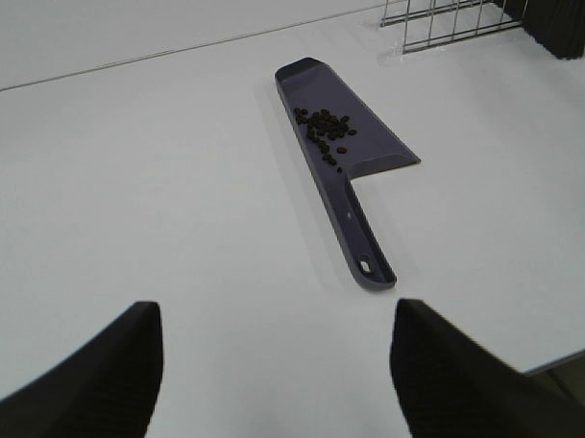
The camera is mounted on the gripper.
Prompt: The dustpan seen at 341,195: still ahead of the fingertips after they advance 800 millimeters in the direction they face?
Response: no

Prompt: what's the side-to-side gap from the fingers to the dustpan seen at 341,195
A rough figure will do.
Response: Roughly 0.07 meters to the right.

